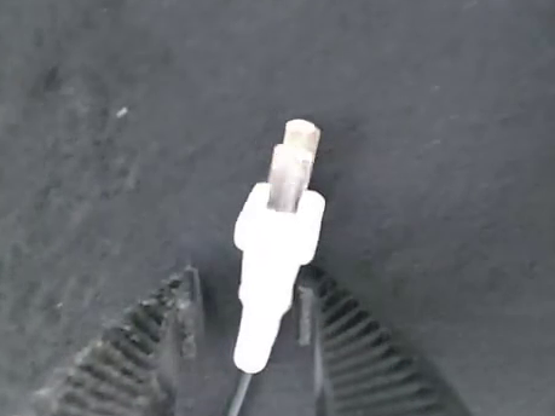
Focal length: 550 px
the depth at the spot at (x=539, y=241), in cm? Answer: 12.3 cm
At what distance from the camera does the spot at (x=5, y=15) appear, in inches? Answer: 3.8 in
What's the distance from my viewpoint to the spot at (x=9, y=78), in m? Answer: 0.101 m
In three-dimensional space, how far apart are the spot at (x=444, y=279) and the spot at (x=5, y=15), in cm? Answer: 10.4 cm
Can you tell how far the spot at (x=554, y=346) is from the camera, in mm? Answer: 134 mm
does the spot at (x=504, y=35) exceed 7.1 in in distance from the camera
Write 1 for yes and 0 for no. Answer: 0
